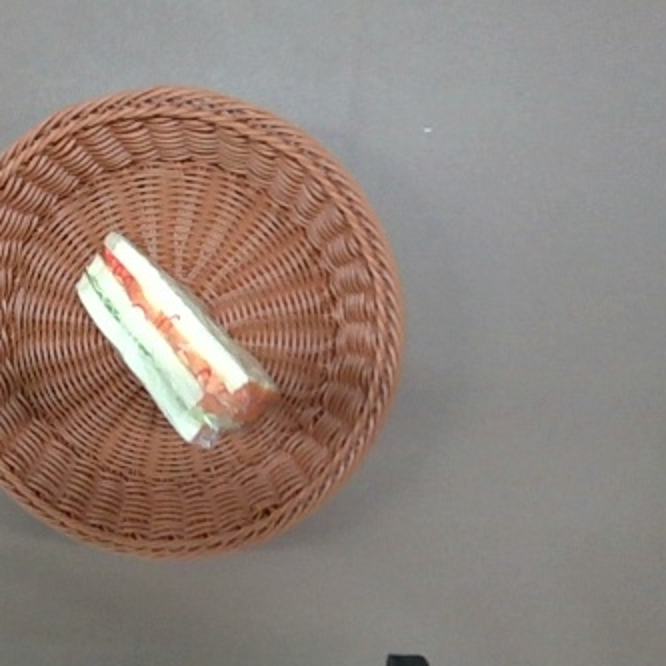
In reality, the basket is 0.290 m wide.
Comparing how far the sandwich and the basket are from the camera, the nearer is the sandwich.
The actual distance between the basket at (7, 431) and the sandwich at (173, 339) is close to 0.151 m.
